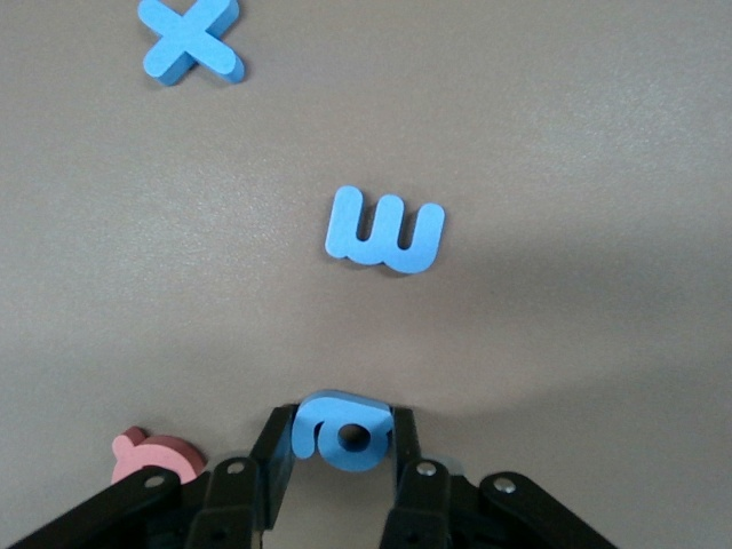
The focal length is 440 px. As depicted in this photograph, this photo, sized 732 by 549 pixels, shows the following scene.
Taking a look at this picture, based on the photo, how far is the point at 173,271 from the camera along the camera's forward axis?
6.21 inches

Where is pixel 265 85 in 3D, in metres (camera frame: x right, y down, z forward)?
(-0.036, -0.067, 0.152)

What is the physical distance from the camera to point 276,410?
0.514ft

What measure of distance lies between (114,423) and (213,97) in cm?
12.3

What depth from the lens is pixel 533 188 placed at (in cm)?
15.1

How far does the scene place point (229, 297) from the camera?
15.8 centimetres

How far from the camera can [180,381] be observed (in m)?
0.16

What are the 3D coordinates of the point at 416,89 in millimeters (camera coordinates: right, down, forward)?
(16, -65, 151)

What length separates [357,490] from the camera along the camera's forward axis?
160mm

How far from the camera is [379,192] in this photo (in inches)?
6.04

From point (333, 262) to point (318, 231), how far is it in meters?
0.01

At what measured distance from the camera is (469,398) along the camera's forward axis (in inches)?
6.17

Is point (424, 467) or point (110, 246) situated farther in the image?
point (110, 246)

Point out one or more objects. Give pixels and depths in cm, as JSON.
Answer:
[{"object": "blue letter", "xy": [341, 432], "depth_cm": 15.7}]

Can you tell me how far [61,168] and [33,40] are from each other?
45 mm

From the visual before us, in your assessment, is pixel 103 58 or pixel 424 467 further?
pixel 103 58

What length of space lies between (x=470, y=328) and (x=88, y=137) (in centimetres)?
15.1
